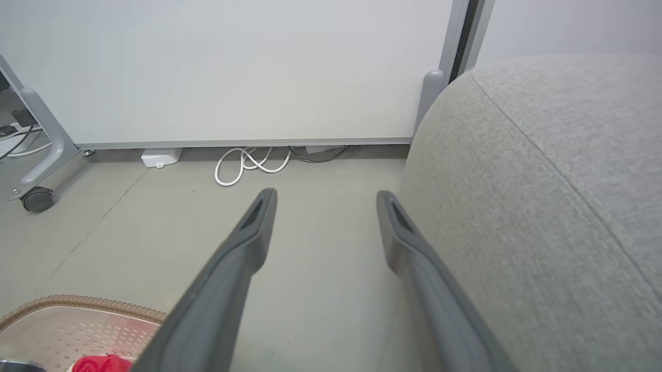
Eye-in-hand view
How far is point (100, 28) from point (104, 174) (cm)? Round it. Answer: around 40 cm
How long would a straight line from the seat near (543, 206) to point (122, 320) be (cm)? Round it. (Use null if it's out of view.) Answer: around 40 cm
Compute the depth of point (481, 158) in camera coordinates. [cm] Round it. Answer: around 18 cm
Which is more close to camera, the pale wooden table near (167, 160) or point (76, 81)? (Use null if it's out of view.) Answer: null
